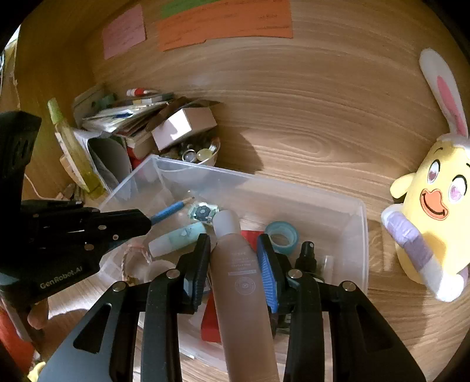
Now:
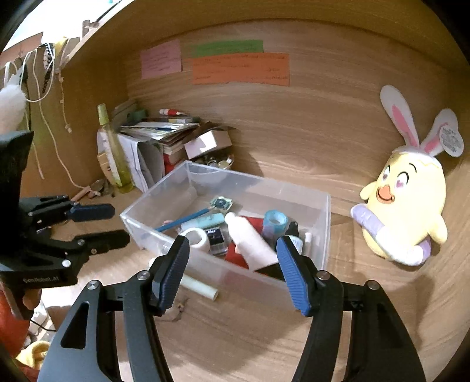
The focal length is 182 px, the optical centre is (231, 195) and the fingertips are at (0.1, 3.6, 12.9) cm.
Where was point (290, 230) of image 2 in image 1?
[304, 253]
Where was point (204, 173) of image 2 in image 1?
[177, 170]
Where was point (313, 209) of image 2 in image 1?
[336, 220]
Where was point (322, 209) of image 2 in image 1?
[349, 222]
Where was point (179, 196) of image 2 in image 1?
[152, 201]
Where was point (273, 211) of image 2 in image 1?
[278, 224]
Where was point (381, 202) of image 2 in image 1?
[428, 214]
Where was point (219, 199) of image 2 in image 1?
[200, 206]
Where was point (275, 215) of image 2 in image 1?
[281, 231]
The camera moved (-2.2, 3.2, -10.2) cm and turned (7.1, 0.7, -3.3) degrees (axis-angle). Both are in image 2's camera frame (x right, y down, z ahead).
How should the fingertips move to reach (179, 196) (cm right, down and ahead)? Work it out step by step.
Match in image 1: (152, 201)
Lens distortion: too large to triangulate
Depth by eye ≈ 32.9 cm
Right of the camera ≈ -9.6 cm
Down from the camera ≈ 0.1 cm
Offset = (right, down, depth) − fingertips = (-9.6, 0.1, 32.9) − (0.1, 3.6, 12.9) = (-9.7, -3.5, 20.0) cm
Would the fingertips close on that exact spot? no
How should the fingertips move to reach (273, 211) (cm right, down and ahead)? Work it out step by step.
Match in image 1: (278, 224)
Lens distortion: small
Corrected for the turn = (278, 224) rotated by (-7.1, -0.7, 3.3) degrees = (275, 250)
Disparity in y = 250 − 211 = 39 px
Pixels from centre = 250 − 195 = 55 px
Depth = (focal length × move down − pixels from centre × move ahead) ÷ disparity = (182 × 3.2 − 55 × (-10.2)) ÷ 39 = (582.4 − (-561)) ÷ 39 = 1143.4 ÷ 39 = 29.3 cm
Right of the camera ≈ 7.0 cm
Down from the camera ≈ 2.6 cm
Offset = (right, down, depth) − fingertips = (7.0, 2.6, 29.3) − (0.1, 3.6, 12.9) = (6.9, -1.0, 16.4) cm
Would the fingertips close on that exact spot? no
